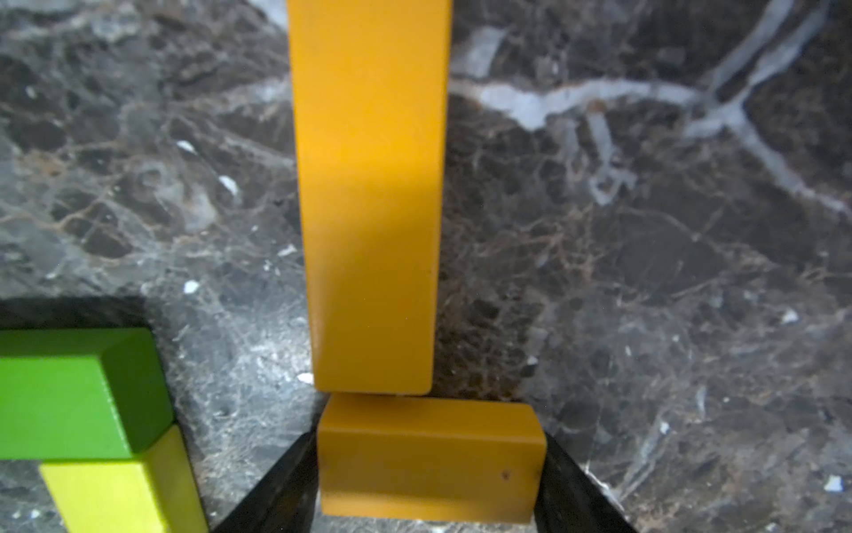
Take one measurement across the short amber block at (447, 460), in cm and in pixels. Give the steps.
Actual span: about 5.9 cm
Edge pixels: (318, 454), (543, 465)
Span in pixels = sqrt((543 - 318)^2 + (465 - 454)^2) = 225 px
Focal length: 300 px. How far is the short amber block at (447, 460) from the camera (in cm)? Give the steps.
Distance = focal length * actual span / span in pixels = 300 * 5.9 / 225 = 7.9 cm
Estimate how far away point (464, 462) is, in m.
0.078
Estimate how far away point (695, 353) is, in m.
0.087
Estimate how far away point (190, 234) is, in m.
0.078
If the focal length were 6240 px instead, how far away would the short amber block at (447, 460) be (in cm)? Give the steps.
Distance = focal length * actual span / span in pixels = 6240 * 5.9 / 225 = 163.6 cm
